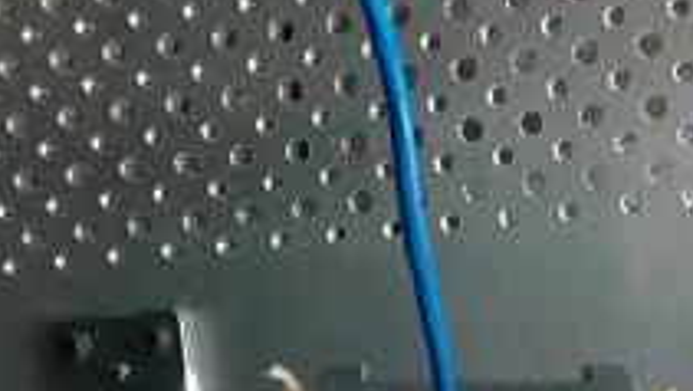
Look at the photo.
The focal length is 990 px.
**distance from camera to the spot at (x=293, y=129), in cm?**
34.4 centimeters

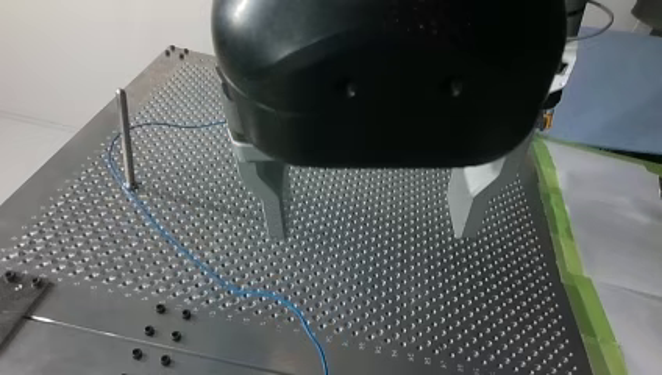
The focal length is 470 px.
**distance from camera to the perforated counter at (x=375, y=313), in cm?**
60.3 centimeters

